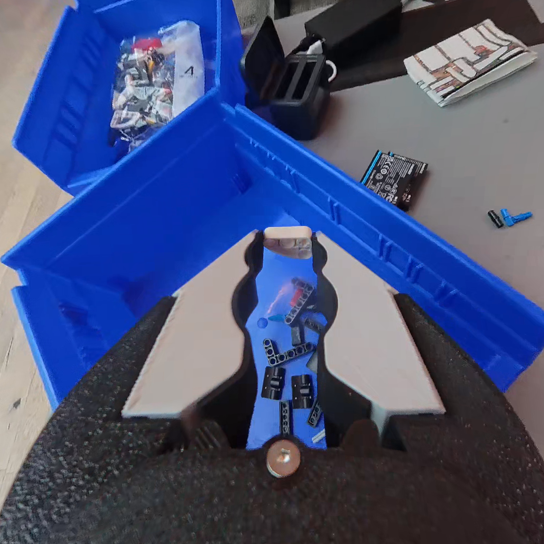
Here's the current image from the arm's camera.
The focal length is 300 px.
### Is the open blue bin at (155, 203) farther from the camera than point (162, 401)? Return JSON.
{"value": true}

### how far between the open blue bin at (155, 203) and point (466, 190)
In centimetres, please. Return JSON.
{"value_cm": 28.4}

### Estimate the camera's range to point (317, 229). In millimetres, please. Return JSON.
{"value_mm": 265}

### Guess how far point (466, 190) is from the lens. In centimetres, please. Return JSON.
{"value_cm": 25.7}

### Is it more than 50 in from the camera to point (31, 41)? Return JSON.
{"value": true}

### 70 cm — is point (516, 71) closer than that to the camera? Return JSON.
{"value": true}

